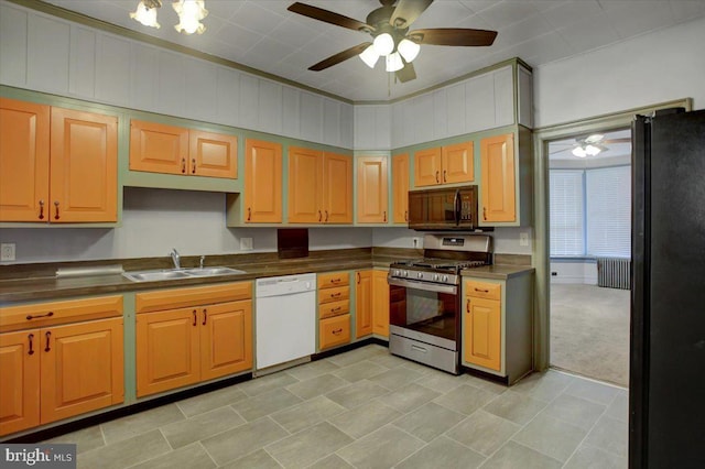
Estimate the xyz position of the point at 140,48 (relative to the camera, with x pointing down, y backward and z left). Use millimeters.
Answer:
(-1455, -2855, 1663)

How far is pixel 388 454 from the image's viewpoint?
2148 millimetres

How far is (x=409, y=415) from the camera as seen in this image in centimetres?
258

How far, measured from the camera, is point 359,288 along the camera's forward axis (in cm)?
399

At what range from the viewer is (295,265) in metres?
3.73

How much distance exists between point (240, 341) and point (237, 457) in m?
1.10

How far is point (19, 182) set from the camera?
2.36 m

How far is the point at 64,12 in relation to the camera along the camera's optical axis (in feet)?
8.25

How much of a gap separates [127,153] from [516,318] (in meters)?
3.47

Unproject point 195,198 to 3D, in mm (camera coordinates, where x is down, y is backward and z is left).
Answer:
(-338, -3436, 1481)

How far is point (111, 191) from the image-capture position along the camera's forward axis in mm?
2711

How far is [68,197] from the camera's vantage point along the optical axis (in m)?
2.54

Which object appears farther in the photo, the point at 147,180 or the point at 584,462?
the point at 147,180

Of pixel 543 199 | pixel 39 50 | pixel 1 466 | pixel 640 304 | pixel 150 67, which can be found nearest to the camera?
pixel 640 304

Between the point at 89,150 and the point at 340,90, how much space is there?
2482 millimetres

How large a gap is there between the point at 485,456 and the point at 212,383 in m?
2.10

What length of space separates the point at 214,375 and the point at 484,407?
6.95 ft

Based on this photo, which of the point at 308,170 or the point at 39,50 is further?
the point at 308,170

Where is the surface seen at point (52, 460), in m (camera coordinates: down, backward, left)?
(1.28, -2.05, 1.69)

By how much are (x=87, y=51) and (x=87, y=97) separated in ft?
1.09

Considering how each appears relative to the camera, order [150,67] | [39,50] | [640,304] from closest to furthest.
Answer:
[640,304] < [39,50] < [150,67]

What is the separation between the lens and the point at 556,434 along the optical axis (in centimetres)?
236

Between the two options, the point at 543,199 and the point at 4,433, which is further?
the point at 543,199
